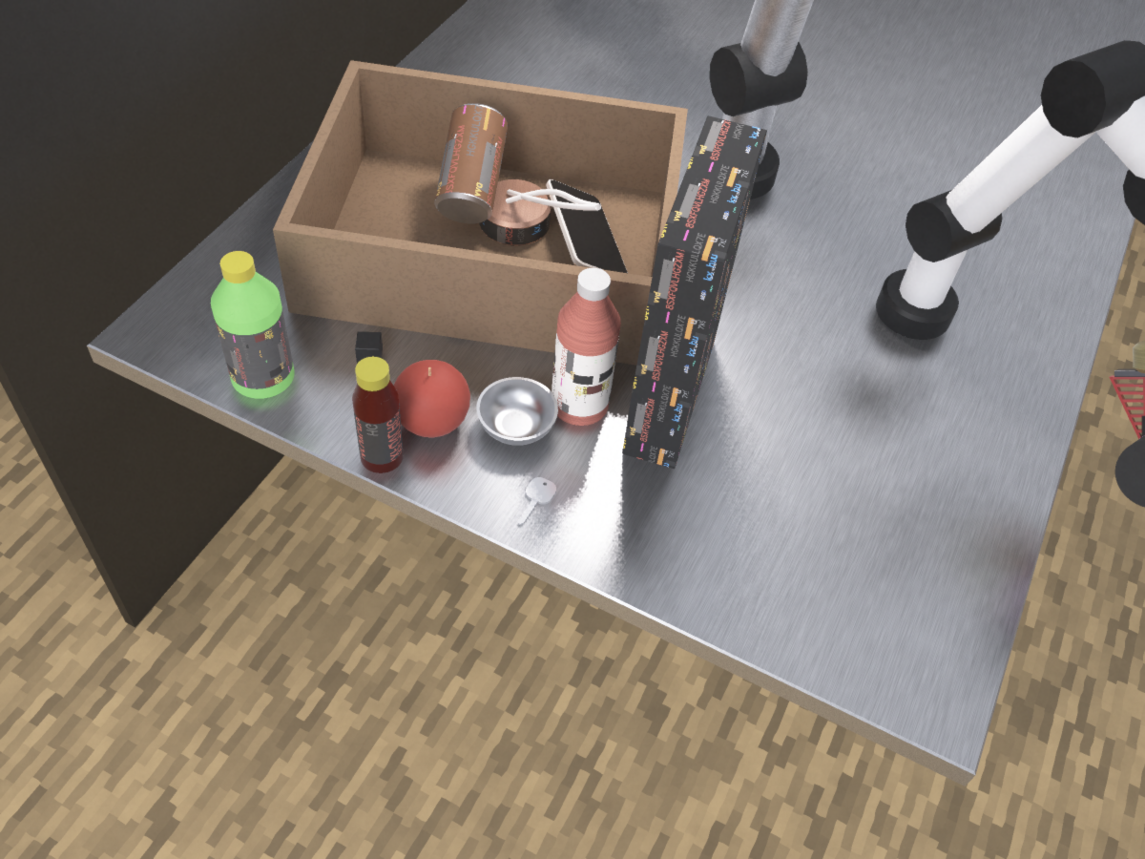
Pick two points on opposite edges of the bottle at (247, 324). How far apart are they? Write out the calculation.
Actual size ≈ 6.3 cm
Edges: (218, 332), (283, 316)
Size in the image = √((283 - 218)² + (332 - 316)²) = 67 px
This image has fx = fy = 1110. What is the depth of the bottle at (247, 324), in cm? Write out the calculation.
Depth = focal length · actual size / size in the image = 1110 · 6.3 / 67 = 104.4 cm
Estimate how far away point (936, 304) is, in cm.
123.5
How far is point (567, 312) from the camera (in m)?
1.049
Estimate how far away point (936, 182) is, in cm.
143.0
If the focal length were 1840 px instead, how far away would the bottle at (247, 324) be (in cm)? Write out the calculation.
Depth = focal length · actual size / size in the image = 1840 · 6.3 / 67 = 173.0 cm
